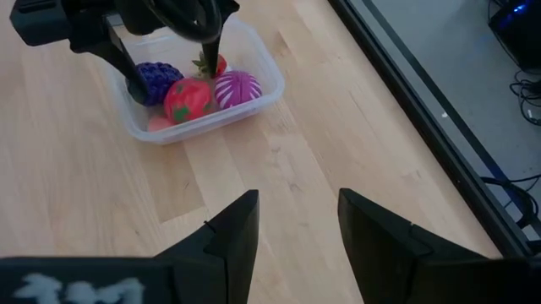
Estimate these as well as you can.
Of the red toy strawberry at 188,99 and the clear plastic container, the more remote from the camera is the clear plastic container.
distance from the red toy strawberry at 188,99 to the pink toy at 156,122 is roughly 1.7 inches
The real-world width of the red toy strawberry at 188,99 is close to 1.9 inches.
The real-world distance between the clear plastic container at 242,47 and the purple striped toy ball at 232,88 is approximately 2.9 inches.
